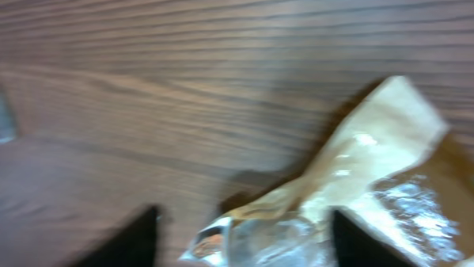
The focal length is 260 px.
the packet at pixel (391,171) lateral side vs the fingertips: right
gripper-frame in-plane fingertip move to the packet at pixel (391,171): right: 9.4 cm, down: 3.0 cm
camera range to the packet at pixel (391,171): 17.2 cm
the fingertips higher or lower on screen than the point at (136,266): higher
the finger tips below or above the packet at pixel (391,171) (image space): below
